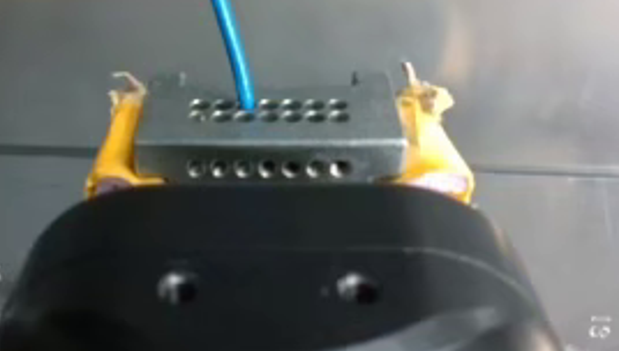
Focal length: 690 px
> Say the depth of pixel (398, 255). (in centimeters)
8.3 centimeters.
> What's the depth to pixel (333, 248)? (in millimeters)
83 millimeters.
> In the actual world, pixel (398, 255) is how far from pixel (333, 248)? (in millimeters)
8 millimeters.
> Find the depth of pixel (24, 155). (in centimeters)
26.8 centimeters.
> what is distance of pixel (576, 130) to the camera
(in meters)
0.227 meters.
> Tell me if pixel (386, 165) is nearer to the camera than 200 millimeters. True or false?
True.
